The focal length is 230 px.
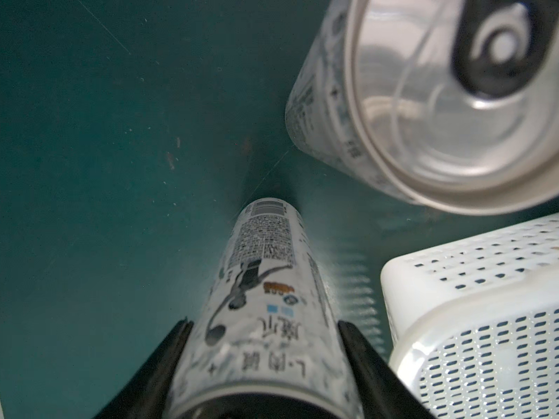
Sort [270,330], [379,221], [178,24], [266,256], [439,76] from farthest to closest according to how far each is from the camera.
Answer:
[379,221]
[178,24]
[266,256]
[270,330]
[439,76]

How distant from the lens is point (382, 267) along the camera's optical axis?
20.7 cm

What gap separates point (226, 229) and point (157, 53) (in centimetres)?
13.3

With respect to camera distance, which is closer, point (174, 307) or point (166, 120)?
point (166, 120)

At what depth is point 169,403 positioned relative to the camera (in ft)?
0.19

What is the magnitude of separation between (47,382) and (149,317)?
142 mm

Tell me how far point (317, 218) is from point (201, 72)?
136 mm

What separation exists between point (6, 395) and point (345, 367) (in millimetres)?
387

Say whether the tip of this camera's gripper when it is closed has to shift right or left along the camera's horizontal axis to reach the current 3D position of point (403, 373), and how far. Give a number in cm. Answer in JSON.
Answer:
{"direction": "right", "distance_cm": 5.9}

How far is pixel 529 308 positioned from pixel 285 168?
0.14 meters

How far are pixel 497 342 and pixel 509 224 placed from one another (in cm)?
10.8

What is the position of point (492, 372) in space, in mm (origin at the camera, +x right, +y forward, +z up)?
(200, 238, -144)

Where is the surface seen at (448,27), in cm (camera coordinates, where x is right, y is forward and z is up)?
(2.8, 4.0, 2.8)

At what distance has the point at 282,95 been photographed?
6.70 inches

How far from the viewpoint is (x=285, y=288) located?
0.08 m

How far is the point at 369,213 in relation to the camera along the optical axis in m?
0.19

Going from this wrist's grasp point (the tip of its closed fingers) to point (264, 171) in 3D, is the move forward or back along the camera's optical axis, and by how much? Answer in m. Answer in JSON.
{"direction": "forward", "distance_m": 0.088}

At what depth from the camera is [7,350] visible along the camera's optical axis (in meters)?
0.23

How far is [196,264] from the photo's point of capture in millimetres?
204

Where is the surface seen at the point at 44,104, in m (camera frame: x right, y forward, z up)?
(-0.181, 0.166, 0.075)

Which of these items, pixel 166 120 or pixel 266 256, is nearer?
pixel 266 256

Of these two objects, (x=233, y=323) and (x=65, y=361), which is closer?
(x=233, y=323)

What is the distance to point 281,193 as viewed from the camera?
0.621 ft

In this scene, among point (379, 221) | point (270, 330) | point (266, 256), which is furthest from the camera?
point (379, 221)

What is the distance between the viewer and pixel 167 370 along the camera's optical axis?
0.07 m

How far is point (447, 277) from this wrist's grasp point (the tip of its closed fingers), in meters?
0.12

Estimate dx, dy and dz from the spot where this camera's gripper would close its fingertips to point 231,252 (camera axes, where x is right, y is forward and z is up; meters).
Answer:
(-0.018, 0.015, 0.029)
